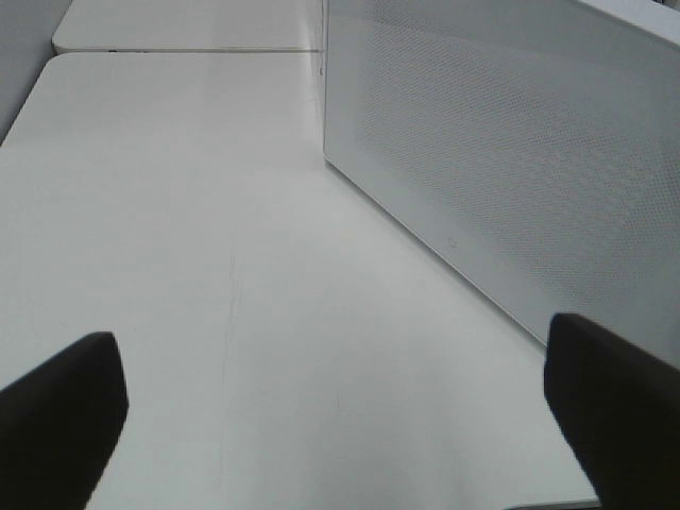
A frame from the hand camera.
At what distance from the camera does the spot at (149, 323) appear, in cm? 42.5 cm
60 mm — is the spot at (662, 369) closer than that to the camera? No
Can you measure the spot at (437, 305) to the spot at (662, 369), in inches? 13.9 in
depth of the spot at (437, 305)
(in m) 0.443 m
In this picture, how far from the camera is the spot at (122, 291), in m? 0.445 m
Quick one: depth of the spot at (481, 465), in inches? 14.0 in
